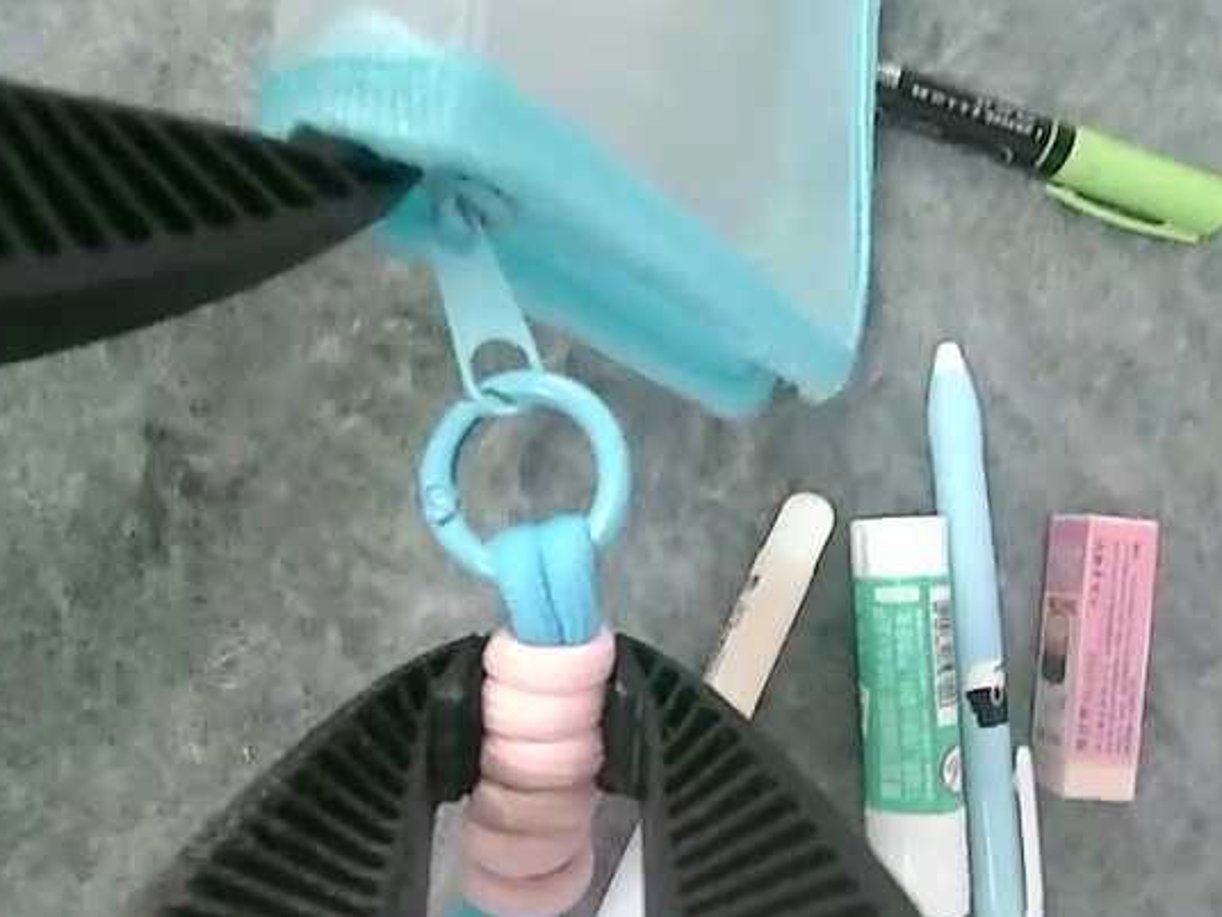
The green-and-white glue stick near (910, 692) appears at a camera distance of 21.1 cm.
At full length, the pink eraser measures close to 6.1 cm.
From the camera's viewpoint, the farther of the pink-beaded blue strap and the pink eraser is the pink eraser.
